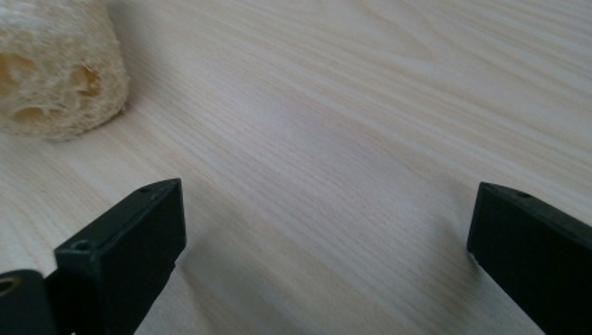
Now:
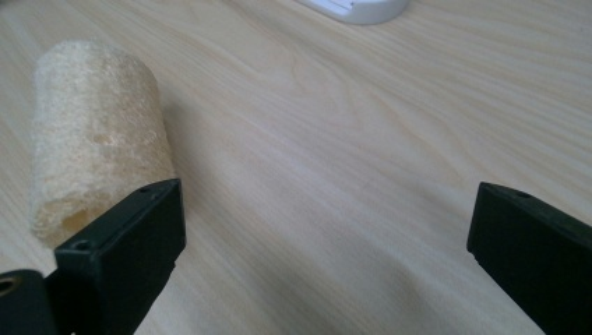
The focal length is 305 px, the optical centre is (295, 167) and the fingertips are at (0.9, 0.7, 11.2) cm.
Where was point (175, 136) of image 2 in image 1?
[122, 30]
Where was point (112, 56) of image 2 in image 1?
out of view
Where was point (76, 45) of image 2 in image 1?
out of view
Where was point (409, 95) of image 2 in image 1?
out of view
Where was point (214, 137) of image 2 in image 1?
[166, 29]
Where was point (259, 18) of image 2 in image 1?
out of view
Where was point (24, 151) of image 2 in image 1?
out of view
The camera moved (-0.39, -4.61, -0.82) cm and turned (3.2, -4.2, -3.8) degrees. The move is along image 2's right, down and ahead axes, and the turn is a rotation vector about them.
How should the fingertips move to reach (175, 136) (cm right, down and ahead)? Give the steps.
Match in image 1: (122, 30)
Lens distortion: small
With the camera's turn undone = (122, 30) rotated by (-3.2, 4.2, 3.8) degrees = (162, 45)
Shift in y = 45 - 136 = -91 px
Pixels from centre = 45 - 167 = -122 px
Depth = (focal length · move down - pixels from centre · move ahead) / shift = (305 · (-4.61) - (-122) · (-0.82)) / (-91) = (-1406.05 - 100.04) / (-91) = -1506.09 / (-91) = 16.6 cm
Right of the camera = (x - centre x) · depth / focal length = (175 - 295) · 16.6 / 305 = -6.5 cm
Down from the camera = (y - centre y) · depth / focal length = (136 - 167) · 16.6 / 305 = -1.7 cm
Offset = (right, down, depth) - fingertips = (-6.5, -1.7, 16.6) - (0.9, 0.7, 11.2) = (-7.4, -2.4, 5.4) cm
If I closed now, would that point be between the fingertips? no
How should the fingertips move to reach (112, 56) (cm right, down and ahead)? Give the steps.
Match in image 1: out of view, so can't triangulate
Depth ≈ 13.4 cm
Right of the camera = (x - centre x) · depth / focal length = (112 - 295) · 13.4 / 305 = -8.0 cm
Down from the camera = (y - centre y) · depth / focal length = (56 - 167) · 13.4 / 305 = -4.9 cm
Offset = (right, down, depth) - fingertips = (-8.0, -4.9, 13.4) - (0.9, 0.7, 11.2) = (-8.9, -5.6, 2.2) cm
If I closed now, would that point be between the fingertips? no
